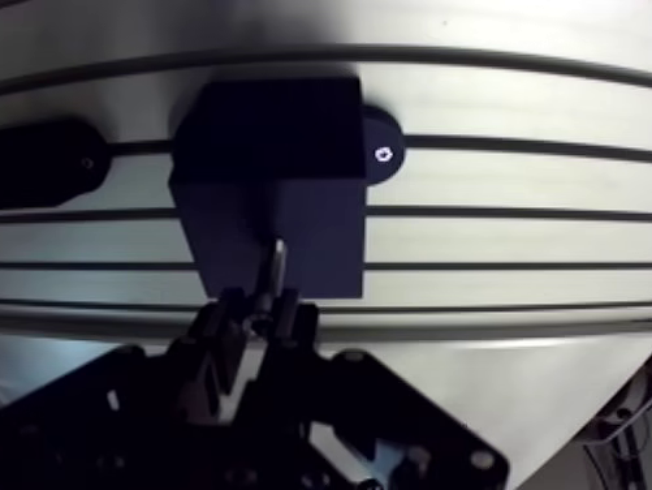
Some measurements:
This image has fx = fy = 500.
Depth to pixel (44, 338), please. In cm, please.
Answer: 38.7 cm.
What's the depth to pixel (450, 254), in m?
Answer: 0.313 m.
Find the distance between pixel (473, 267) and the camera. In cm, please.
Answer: 32.6 cm.
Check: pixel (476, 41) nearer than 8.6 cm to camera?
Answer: No.
